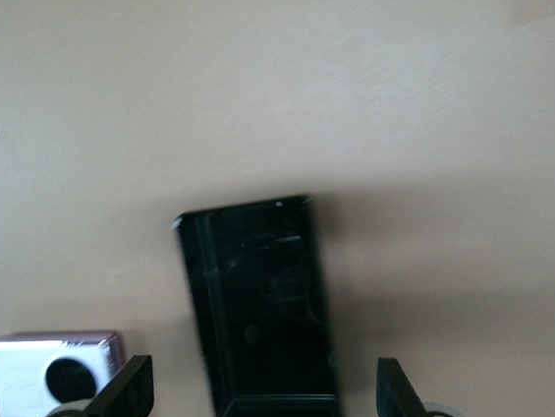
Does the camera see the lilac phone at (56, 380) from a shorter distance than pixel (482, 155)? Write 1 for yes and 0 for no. 0
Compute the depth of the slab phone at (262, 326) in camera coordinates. 19.5 centimetres
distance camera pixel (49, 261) 22.1 centimetres
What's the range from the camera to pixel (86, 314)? 22.3 centimetres
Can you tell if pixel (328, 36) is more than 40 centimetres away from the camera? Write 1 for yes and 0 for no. 0
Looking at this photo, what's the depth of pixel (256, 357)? 19.8 centimetres
